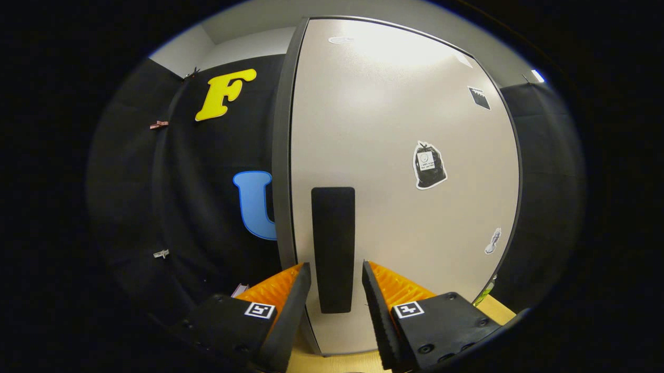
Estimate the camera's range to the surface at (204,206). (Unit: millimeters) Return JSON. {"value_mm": 553}
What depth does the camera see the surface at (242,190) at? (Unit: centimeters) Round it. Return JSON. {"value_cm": 57}
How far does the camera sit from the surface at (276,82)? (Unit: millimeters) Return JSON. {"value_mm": 568}
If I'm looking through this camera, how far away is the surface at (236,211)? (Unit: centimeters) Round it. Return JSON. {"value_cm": 58}
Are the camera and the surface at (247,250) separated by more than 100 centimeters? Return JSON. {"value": false}
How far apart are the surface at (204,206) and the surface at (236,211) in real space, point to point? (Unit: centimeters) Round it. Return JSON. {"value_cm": 16}
